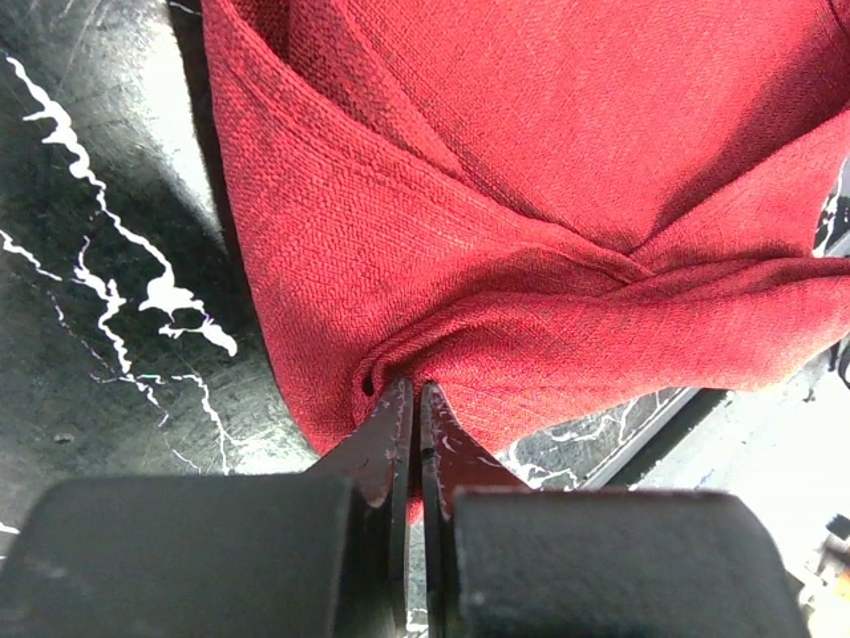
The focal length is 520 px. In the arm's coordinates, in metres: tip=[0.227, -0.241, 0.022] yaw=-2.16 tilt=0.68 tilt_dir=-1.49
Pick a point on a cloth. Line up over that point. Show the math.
Cloth: pixel (531, 200)
Where the gripper would land: (398, 371)
Gap right in the picture ≈ 0.043 m
Gap up in the picture ≈ 0.048 m
Picture right, in the arm's axes = (cos(yaw), sin(yaw)) = (cos(-2.16), sin(-2.16)) = (-0.556, -0.831)
Picture up, in the arm's axes = (-sin(yaw), cos(yaw)) = (0.831, -0.556)
Move = gap right × picture right + gap up × picture up = 0.043 × (-0.556, -0.831) + 0.048 × (0.831, -0.556) = (0.016, -0.062) m
Target = tip + move = (0.227, -0.241) + (0.016, -0.062) = (0.243, -0.303) m
Distance to move = √(0.016² + (-0.062)²) = 0.064 m
Lined up before the move (within 0.02 m)? 0.064 ≥ 0.02, so no
